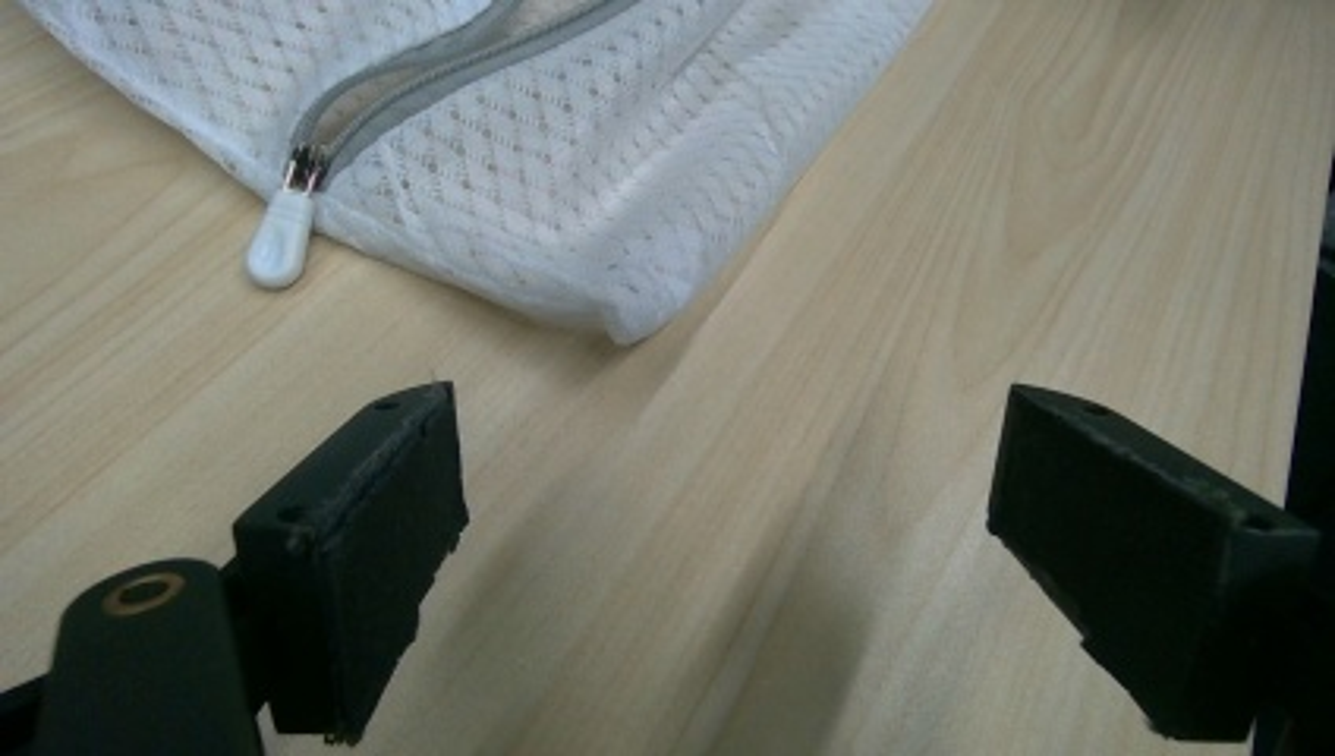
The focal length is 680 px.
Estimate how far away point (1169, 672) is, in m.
0.066
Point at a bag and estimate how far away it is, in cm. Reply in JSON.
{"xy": [543, 149], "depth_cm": 15.2}
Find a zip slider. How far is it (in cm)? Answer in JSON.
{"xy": [275, 259], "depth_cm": 13.5}
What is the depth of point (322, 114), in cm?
14.9
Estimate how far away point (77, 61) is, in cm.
15.8
